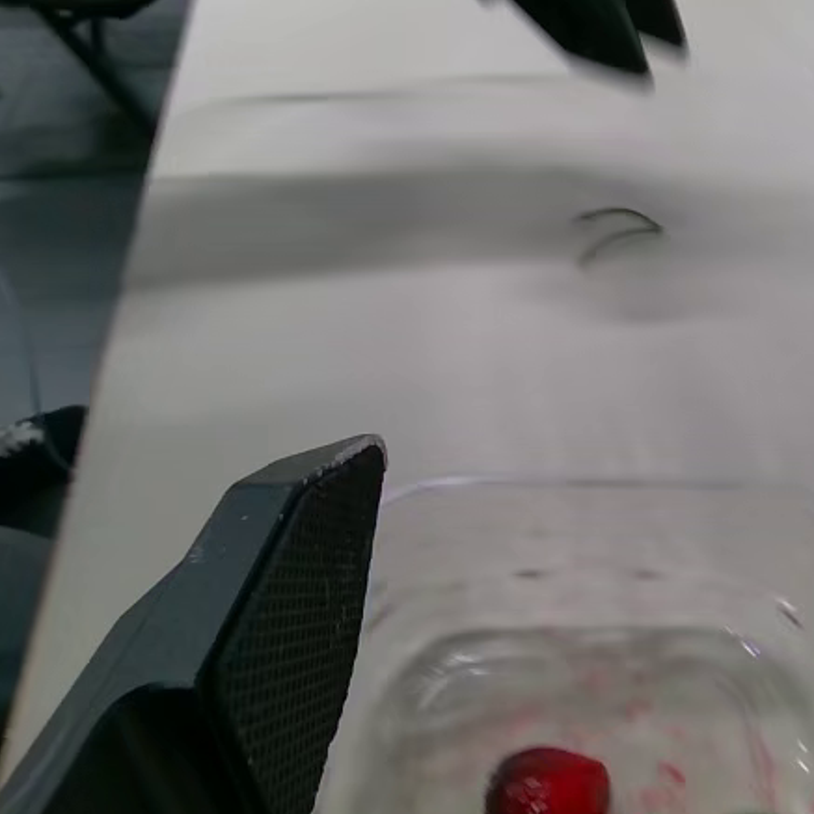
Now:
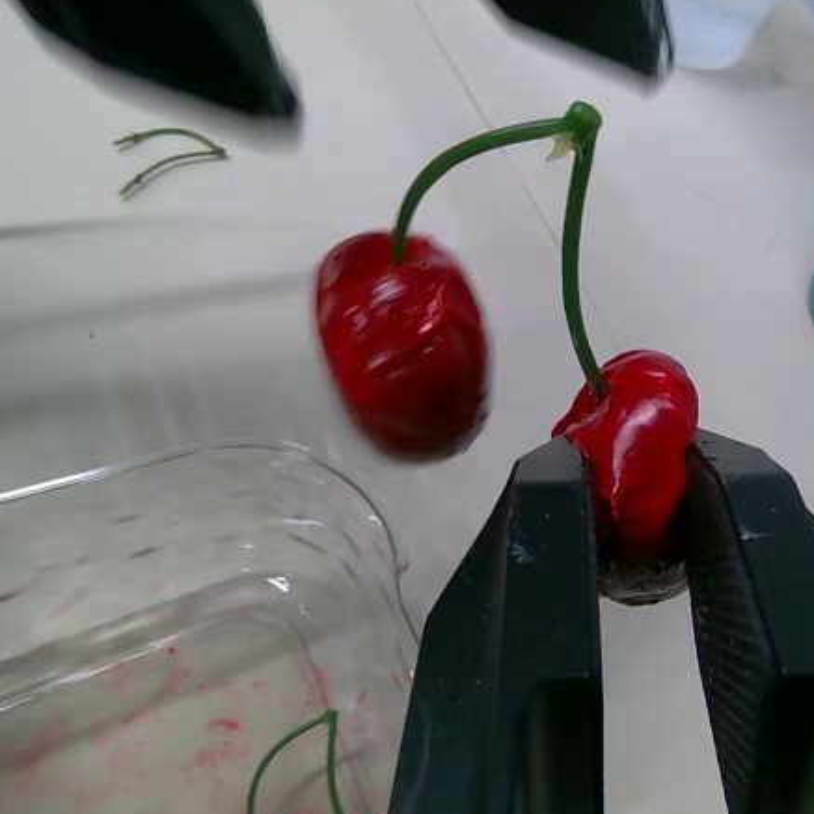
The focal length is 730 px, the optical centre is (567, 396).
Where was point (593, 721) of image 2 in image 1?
on the gripper
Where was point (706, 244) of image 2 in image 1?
out of view
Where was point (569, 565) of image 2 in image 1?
on the gripper
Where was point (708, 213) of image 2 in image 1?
out of view
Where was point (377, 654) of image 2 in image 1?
out of view
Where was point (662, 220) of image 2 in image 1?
out of view
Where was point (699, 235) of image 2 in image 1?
out of view
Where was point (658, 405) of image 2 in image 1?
moved
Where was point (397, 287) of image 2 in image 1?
moved
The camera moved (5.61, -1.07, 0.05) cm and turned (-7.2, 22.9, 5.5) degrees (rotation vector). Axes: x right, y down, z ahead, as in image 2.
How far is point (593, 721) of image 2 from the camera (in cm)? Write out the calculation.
Match in image 1: it moves with the camera, so can't triangulate
Estimated depth ≈ 5.8 cm
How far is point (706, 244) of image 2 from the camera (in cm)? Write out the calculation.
Match in image 1: out of view, so can't triangulate
Estimated depth ≈ 40.6 cm
